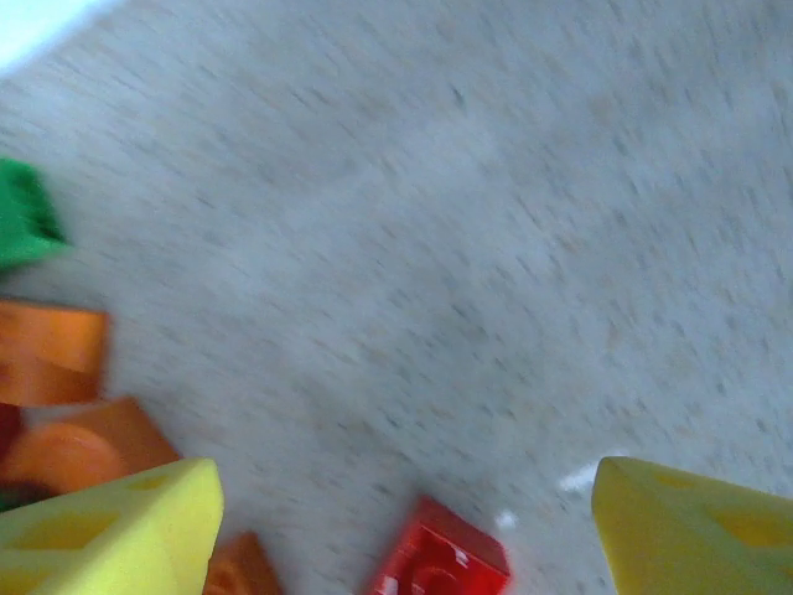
Question: Of the right or left border of the picture, which does the green lego seen at (31, 236) sit nearer to?
Answer: left

Question: To push the red lego seen at (441, 557) toward the green lego seen at (31, 236), which side of the red lego seen at (441, 557) does my hand go on, left or right, from the camera's view?
Answer: right

Question: If the robot turns its camera a little to the right, does the orange container seen at (100, 445) move toward the middle of the view?
Answer: no

